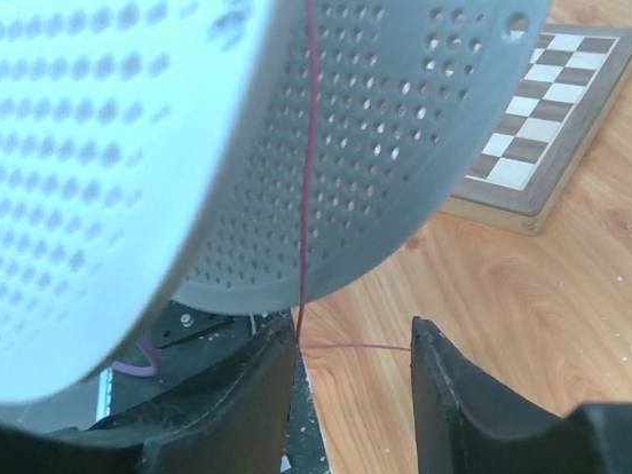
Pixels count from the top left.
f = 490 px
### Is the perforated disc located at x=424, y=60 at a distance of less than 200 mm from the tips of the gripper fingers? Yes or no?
yes

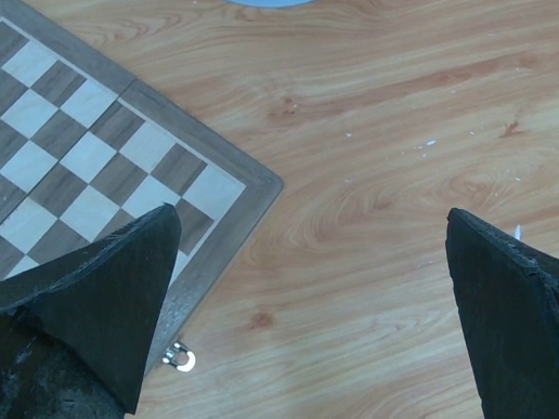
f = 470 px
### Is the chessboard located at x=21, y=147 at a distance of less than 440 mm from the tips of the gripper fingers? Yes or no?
yes

